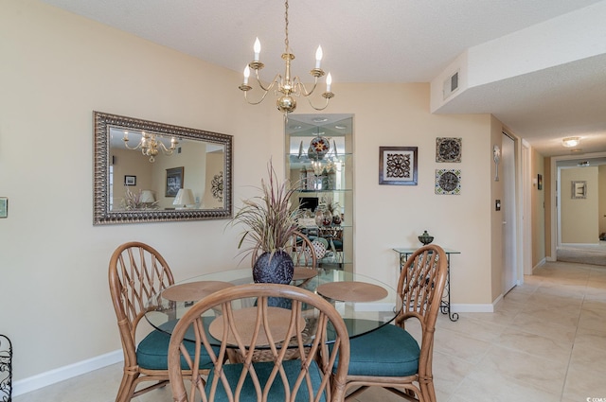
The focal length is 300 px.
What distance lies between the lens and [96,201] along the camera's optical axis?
2.20 m

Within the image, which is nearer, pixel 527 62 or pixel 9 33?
pixel 9 33

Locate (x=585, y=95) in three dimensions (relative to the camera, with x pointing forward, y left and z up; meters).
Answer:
(2.71, -2.53, 0.95)

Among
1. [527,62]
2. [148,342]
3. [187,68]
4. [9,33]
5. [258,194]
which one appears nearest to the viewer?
[148,342]

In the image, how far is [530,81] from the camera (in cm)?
242

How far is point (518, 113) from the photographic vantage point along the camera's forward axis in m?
3.29

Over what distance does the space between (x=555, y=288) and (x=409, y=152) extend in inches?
120

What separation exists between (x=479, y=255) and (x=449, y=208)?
0.62 m

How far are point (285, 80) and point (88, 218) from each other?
172 centimetres

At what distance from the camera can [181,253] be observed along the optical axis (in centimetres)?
270

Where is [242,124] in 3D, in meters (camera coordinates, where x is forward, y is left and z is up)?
(3.16, 0.63, 0.80)

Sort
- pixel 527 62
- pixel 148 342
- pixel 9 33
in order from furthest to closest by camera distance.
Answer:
1. pixel 527 62
2. pixel 9 33
3. pixel 148 342

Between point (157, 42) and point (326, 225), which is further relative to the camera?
point (326, 225)

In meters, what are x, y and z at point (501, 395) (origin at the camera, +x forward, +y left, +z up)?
(1.89, -1.23, -1.21)

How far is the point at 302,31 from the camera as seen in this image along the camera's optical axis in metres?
2.31

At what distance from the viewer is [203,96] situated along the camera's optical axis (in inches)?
112

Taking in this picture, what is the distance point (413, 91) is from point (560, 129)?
7.36ft

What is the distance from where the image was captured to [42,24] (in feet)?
6.59

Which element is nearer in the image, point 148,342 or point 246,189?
point 148,342

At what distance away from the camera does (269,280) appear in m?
1.66

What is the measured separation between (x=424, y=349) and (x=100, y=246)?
7.41 feet

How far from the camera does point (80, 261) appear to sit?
216 centimetres

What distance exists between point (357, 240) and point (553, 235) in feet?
17.6
